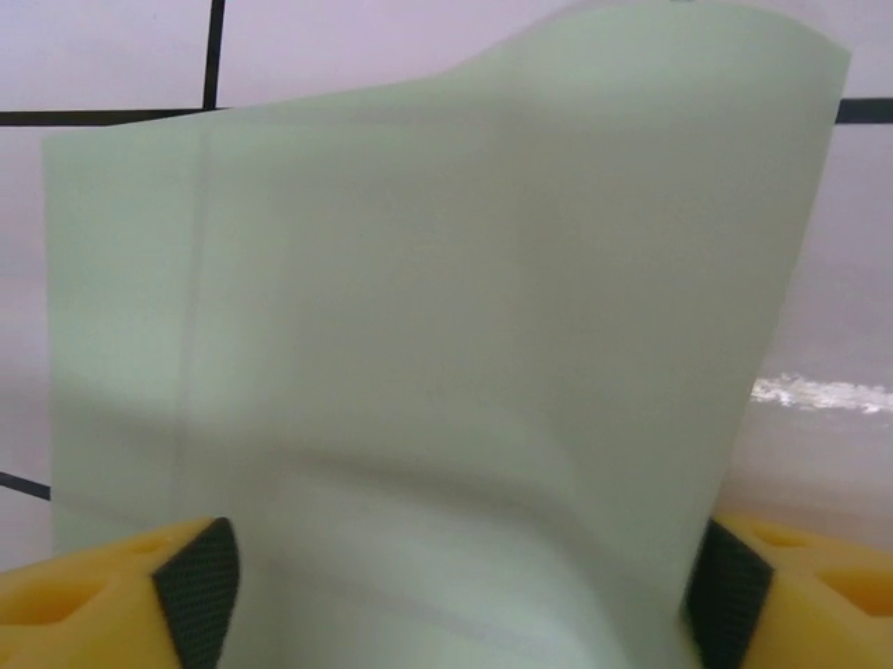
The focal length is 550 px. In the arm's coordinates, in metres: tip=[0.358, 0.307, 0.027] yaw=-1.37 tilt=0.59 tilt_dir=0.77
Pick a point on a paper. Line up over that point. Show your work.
Paper: pixel (436, 328)
Where the gripper would land: (485, 517)
Offset right in the image ≈ -0.009 m
Offset up in the image ≈ 0.037 m
Image right, in the arm's axes = (cos(yaw), sin(yaw)) = (cos(-1.37), sin(-1.37)) = (0.199, -0.980)
Image up, in the arm's axes = (-sin(yaw), cos(yaw)) = (0.980, 0.199)
Move = offset right × image right + offset up × image up = -0.009 × (0.199, -0.980) + 0.037 × (0.980, 0.199) = (0.034, 0.016) m
Target = tip + move = (0.358, 0.307) + (0.034, 0.016) = (0.392, 0.323) m
Distance to move = √(0.034² + 0.016²) = 0.038 m
Lined up before the move (within 0.02 m)? 0.038 ≥ 0.02, so no
